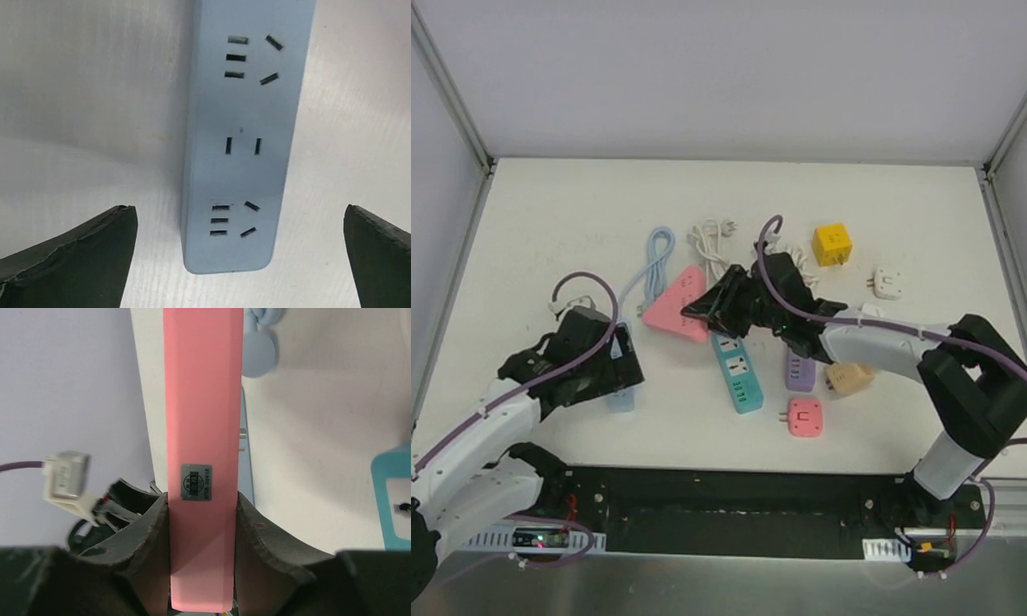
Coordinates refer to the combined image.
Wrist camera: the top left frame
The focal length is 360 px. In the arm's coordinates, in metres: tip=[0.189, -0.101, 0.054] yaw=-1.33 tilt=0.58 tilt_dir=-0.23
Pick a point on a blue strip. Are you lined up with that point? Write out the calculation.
Blue strip: at (243, 133)
Spot straight below the gripper: (222, 190)
Offset right in the image ≈ 0.010 m
Offset up in the image ≈ 0.025 m
Image right, in the arm's axes = (cos(yaw), sin(yaw)) = (cos(-1.33), sin(-1.33)) = (0.238, -0.971)
Image up, in the arm's axes = (-sin(yaw), cos(yaw)) = (0.971, 0.238)
Move = offset right × image right + offset up × image up = 0.010 × (0.238, -0.971) + 0.025 × (0.971, 0.238) = (0.027, -0.004) m
Target = tip + move = (0.189, -0.101) + (0.027, -0.004) = (0.216, -0.105) m
Length of the move = √(0.027² + (-0.004)²) = 0.027 m
Lined up (within 0.02 m)? 0.027 ≥ 0.02, so no
